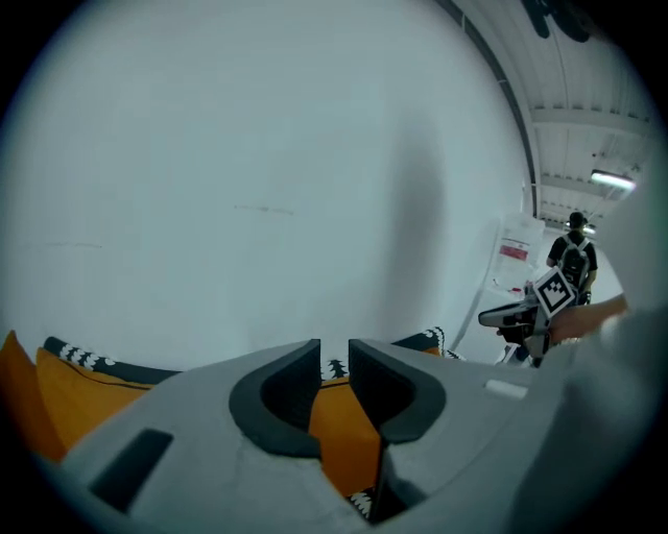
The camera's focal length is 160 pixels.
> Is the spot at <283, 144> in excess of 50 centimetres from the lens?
nope
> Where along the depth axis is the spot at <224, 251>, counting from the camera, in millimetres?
The depth is 254 millimetres.
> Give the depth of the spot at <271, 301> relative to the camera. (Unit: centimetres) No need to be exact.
Depth: 31 centimetres.
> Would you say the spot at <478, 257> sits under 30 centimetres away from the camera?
nope
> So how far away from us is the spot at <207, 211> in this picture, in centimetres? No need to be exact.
That's 22 centimetres.
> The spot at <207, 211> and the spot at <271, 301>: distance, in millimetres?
Looks like 214 millimetres.
